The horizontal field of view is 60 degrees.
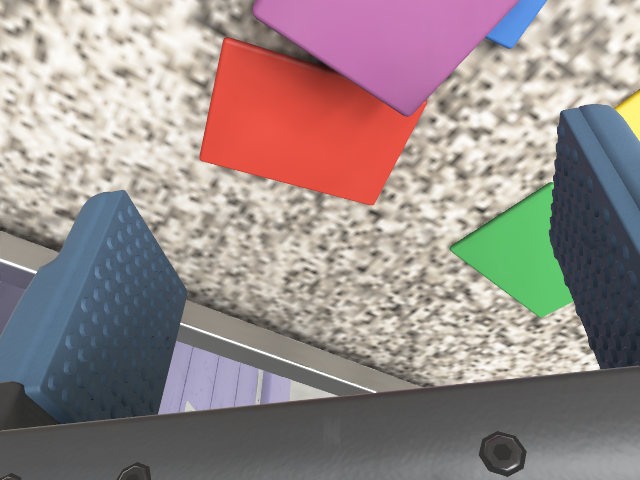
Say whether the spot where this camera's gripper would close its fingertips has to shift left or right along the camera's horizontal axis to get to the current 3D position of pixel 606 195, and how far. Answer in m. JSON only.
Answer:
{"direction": "right", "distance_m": 0.042}

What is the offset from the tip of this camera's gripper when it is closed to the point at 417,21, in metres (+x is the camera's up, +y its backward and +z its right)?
(0.046, 0.001, 0.017)

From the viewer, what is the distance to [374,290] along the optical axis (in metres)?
0.258

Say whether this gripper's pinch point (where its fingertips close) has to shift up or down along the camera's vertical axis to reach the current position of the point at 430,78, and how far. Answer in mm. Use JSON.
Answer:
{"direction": "up", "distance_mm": 35}

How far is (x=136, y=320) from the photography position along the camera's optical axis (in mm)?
122

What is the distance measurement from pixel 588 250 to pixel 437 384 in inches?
8.95

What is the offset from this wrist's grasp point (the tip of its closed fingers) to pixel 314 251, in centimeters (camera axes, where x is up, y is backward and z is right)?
(-1.1, -11.0, -0.8)

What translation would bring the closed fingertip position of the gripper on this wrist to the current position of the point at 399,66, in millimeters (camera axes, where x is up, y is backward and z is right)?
(38, -7, 14)

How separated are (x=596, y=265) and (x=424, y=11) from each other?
69 millimetres

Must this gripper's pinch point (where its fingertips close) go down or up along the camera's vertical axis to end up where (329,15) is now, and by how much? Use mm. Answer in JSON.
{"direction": "up", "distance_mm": 47}

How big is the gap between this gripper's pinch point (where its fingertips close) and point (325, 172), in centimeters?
7.7

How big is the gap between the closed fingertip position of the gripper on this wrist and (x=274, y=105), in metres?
0.071

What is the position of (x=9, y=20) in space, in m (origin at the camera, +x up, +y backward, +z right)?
(0.068, -0.171, -0.096)

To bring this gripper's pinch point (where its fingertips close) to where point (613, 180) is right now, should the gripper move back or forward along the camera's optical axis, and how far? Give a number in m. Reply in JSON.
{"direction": "back", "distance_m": 0.038}

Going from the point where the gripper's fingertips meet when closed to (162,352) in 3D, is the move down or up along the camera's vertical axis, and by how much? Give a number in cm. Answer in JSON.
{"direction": "down", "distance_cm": 3.3}

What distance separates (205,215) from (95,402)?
130 mm

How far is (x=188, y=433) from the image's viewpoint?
0.069 metres

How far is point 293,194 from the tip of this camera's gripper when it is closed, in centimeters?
8.9

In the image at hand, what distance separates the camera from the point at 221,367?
0.857 m

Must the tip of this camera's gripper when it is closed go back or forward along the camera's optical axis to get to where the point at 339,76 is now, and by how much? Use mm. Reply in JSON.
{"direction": "forward", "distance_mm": 47}
